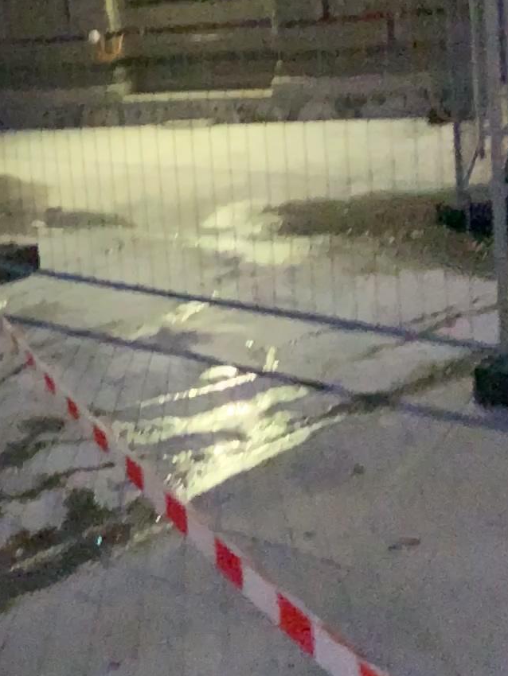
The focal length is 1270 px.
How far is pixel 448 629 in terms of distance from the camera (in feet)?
10.4

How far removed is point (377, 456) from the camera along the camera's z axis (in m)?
4.18

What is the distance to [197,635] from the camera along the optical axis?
10.6ft

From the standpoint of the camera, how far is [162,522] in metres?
3.86

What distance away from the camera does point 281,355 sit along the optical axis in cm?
507

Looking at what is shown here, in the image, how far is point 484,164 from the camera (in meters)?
4.61

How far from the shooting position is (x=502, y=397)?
14.8 feet

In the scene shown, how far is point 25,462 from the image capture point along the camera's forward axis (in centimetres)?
432

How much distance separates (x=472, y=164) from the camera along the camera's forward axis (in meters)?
4.70
